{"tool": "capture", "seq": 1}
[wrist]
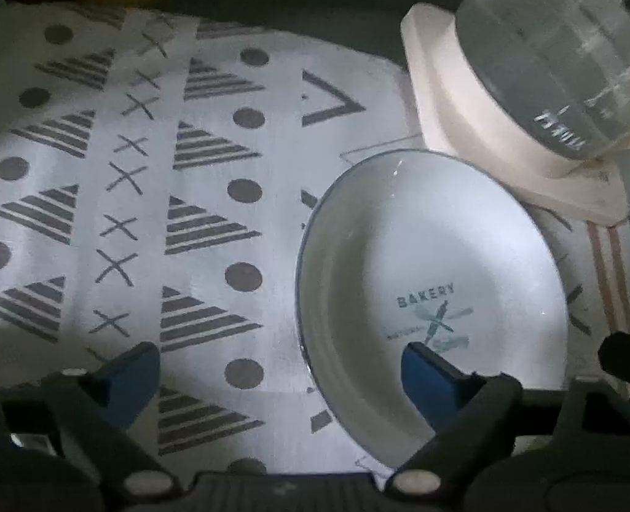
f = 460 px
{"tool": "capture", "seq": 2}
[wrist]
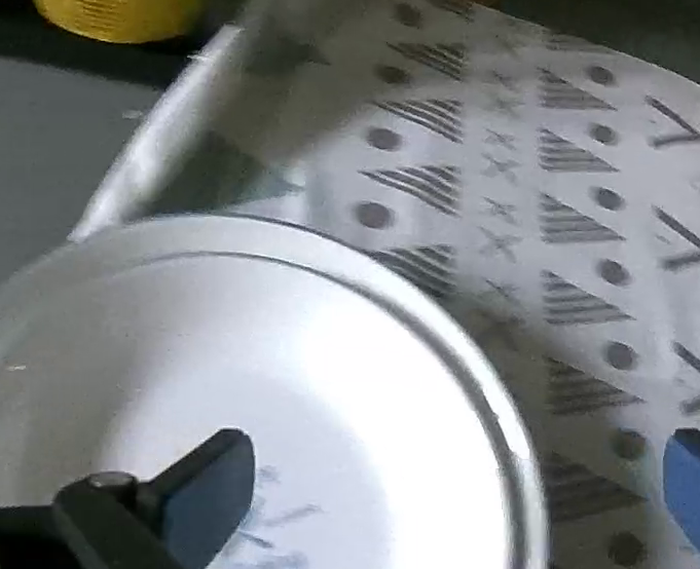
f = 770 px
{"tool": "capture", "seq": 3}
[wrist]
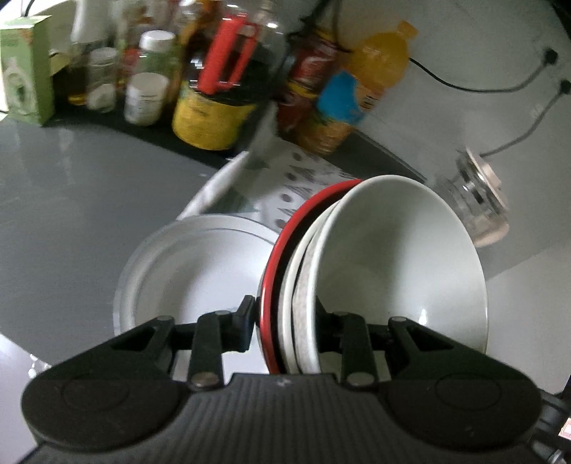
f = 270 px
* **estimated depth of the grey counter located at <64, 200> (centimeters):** 23.7
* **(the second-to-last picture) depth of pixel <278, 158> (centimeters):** 36.0
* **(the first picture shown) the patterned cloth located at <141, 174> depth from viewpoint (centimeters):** 22.2
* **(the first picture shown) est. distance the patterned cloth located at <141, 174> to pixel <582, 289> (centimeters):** 32.9
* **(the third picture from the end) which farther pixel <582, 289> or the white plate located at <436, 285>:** pixel <582, 289>
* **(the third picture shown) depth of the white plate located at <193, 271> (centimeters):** 26.5
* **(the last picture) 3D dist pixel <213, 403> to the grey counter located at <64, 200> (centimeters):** 31.8
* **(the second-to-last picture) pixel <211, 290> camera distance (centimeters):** 29.0
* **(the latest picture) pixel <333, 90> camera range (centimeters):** 37.4
